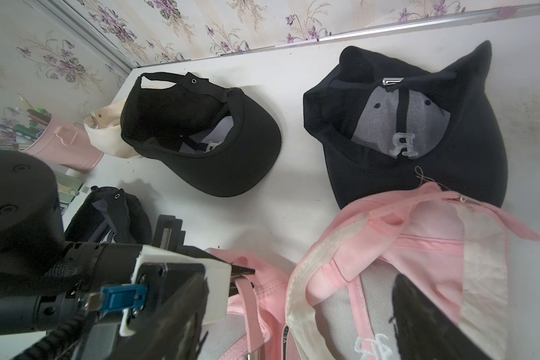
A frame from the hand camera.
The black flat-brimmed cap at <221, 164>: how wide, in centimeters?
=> about 24.8 cm
